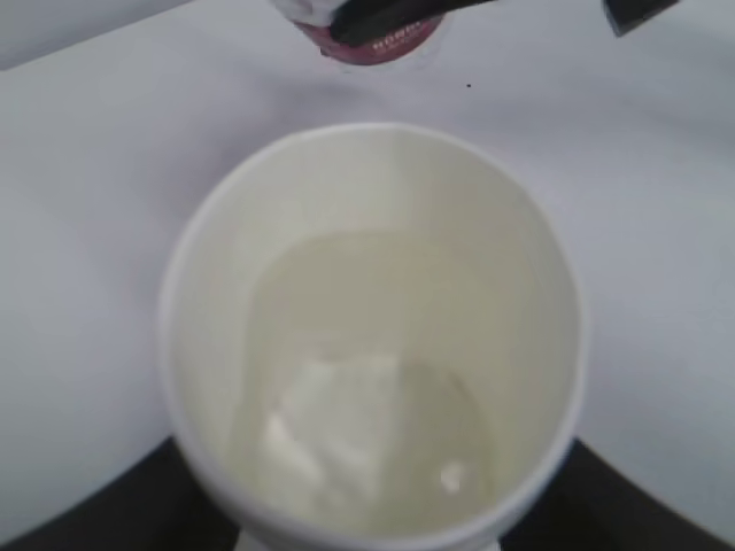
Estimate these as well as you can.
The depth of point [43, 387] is 19.3 cm.
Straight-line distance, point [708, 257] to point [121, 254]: 24.8 cm.
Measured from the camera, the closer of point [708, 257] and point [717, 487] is point [717, 487].
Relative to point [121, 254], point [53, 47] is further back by 14.6 cm.
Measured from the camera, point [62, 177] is 27.3 cm away.
